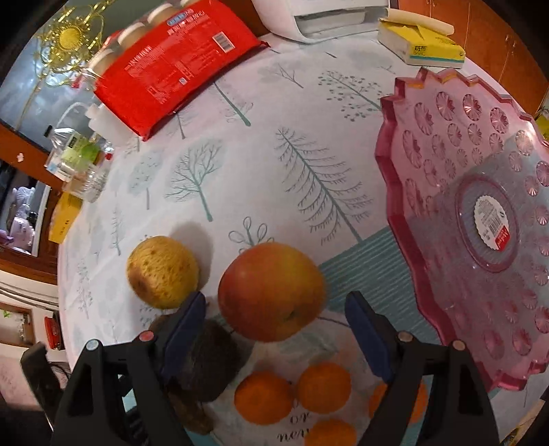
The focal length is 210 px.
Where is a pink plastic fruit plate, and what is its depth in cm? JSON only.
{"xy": [422, 154], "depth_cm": 12.5}
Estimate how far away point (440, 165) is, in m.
0.133
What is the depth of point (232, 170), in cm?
21.5
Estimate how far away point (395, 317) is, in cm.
13.4
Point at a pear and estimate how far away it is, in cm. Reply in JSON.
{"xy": [161, 270], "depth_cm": 14.6}
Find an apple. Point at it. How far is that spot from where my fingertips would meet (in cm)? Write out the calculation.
Where the fingertips would meet: at (276, 293), depth ≈ 12.9 cm
Apple: at (270, 292), depth ≈ 11.0 cm
Ahead = object depth - fingertip depth = 11.0 - 12.9 = -1.9 cm
Right of the fingertips ≈ -0.3 cm
Down from the fingertips ≈ -0.6 cm
Total distance = √(ahead² + right² + down²) = √((-1.9)² + (-0.3)² + (-0.6)²) = 2.0 cm
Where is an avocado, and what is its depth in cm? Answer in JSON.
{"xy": [209, 363], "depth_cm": 12.7}
